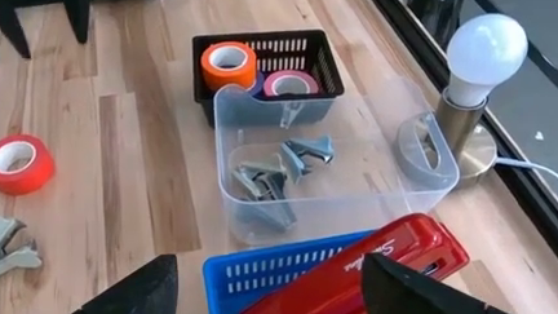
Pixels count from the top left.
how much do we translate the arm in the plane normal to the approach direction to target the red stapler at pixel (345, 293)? 5.6 centimetres to the right; 9.4 centimetres down
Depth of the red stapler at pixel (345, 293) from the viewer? 26.3 centimetres
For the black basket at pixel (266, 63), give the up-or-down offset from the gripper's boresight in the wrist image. 2.7 centimetres up
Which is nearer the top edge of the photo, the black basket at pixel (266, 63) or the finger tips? the black basket at pixel (266, 63)
